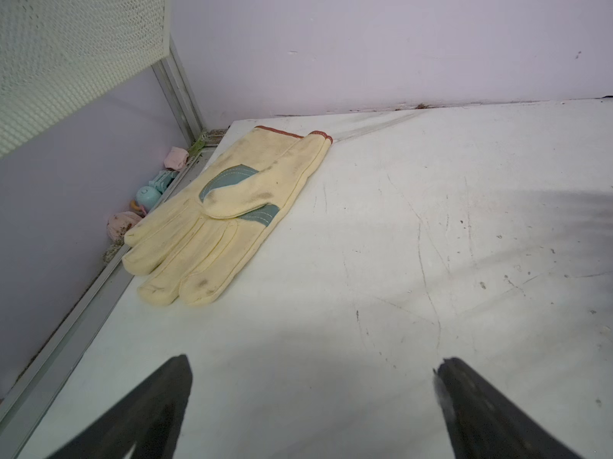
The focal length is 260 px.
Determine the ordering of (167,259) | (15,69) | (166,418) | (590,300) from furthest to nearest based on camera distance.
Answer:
(167,259), (590,300), (15,69), (166,418)

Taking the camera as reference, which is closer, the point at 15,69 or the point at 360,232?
the point at 15,69

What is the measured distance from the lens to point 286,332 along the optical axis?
0.19 metres

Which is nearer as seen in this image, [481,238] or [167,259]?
[481,238]

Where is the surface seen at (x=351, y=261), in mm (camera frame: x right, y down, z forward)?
(39, 26, 219)

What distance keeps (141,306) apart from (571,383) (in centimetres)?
30.1

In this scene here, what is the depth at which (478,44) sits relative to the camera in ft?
1.02

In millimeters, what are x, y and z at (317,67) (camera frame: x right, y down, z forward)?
(16, -218, 368)

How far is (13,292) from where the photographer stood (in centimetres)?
23.8

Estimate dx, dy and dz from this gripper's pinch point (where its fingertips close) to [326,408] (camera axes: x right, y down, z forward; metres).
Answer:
(0.008, 0.051, 0.059)

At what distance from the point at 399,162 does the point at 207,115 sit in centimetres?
33.6

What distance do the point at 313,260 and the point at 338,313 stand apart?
0.05 m

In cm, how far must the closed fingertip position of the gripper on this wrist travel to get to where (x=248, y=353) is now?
10.3

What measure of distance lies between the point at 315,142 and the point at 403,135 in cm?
11.9

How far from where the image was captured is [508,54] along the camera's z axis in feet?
1.03

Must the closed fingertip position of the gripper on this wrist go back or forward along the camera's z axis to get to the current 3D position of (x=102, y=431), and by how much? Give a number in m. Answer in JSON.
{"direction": "back", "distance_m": 0.030}

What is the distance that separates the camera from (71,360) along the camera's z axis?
20.9 centimetres

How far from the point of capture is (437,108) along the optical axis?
0.37 meters

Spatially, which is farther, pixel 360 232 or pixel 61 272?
pixel 61 272

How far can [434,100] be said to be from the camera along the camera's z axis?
36.8 centimetres

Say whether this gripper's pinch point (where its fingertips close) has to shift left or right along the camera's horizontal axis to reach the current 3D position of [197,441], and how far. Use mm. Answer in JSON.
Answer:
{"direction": "left", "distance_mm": 68}

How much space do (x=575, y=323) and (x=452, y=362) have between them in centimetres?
14.2

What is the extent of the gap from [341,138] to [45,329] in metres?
0.38

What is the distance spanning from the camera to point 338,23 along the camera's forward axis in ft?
1.08

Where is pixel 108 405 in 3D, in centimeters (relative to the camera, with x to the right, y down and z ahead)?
(-12.9, 10.8, 17.6)

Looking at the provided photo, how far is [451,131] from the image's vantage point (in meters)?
0.33

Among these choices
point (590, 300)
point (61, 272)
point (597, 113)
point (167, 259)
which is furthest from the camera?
point (597, 113)
